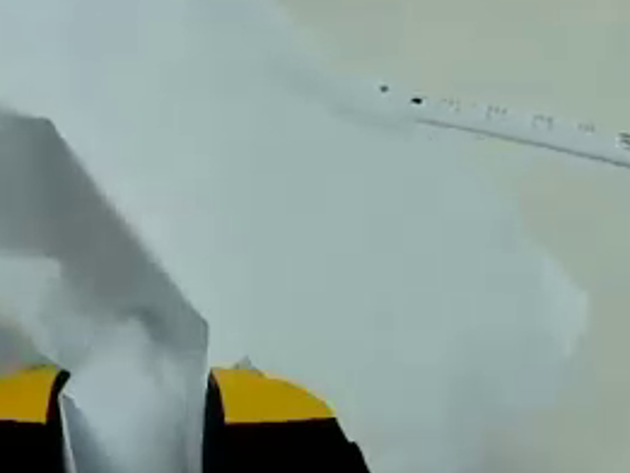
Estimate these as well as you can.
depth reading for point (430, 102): 41.7cm.
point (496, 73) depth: 45.7cm.
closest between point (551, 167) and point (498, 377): Point (498, 377).
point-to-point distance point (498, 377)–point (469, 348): 2.2cm.
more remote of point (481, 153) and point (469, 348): Point (481, 153).
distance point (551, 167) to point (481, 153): 5.7cm.
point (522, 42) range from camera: 51.0cm.
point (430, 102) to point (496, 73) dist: 9.8cm.
